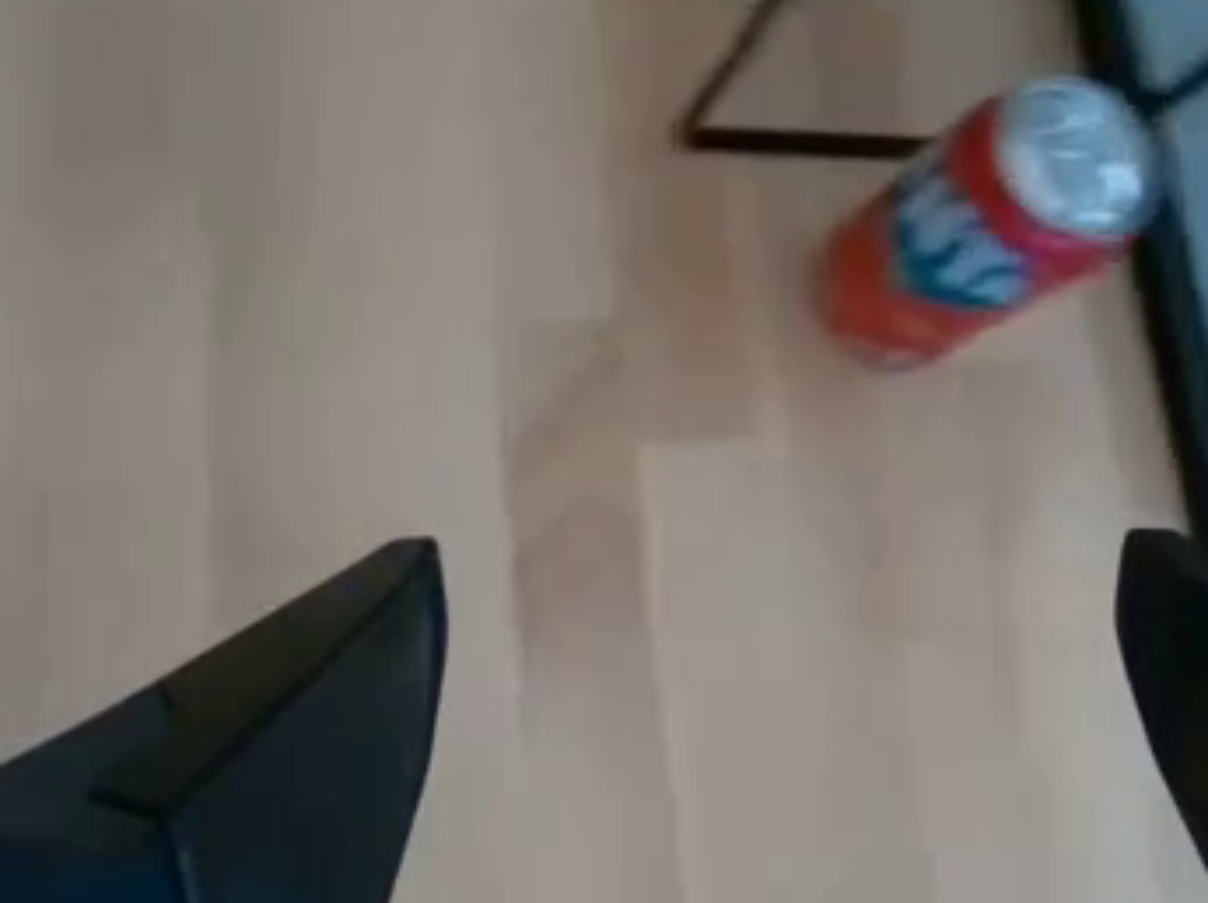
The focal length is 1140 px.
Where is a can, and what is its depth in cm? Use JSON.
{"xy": [1013, 208], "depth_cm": 34.2}
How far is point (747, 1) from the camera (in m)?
0.475
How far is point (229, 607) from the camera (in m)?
0.345
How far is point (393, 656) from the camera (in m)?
0.090
